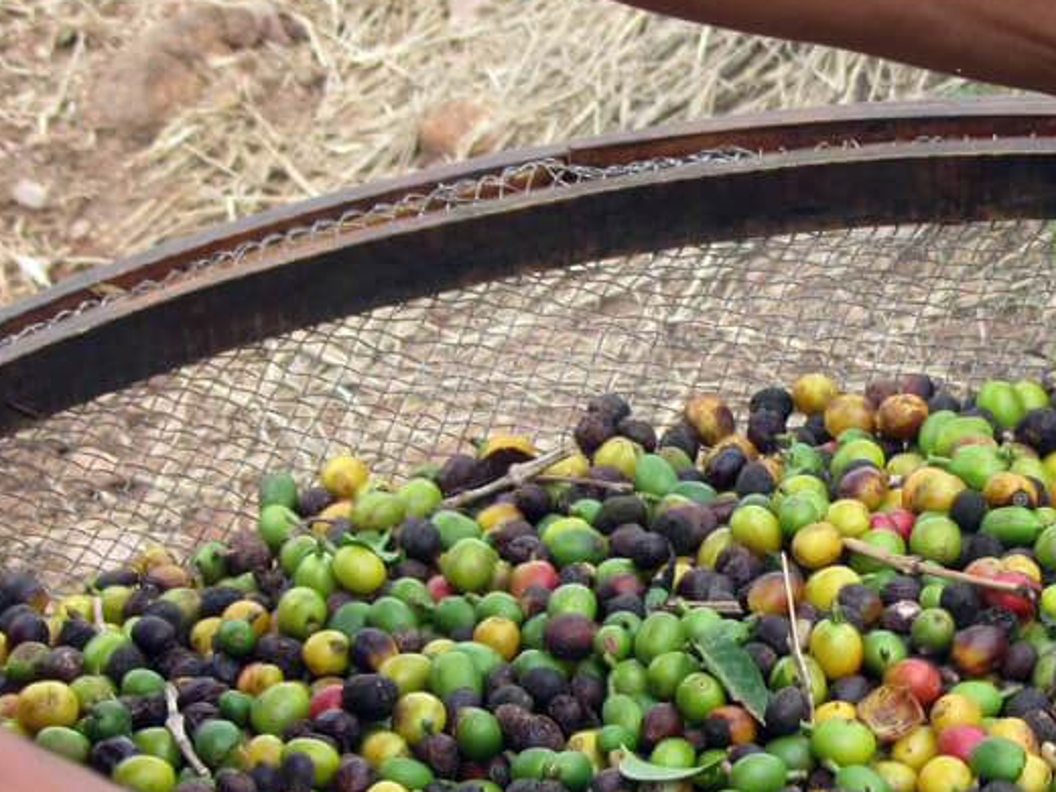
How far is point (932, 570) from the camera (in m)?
1.287
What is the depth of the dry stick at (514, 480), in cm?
135.9
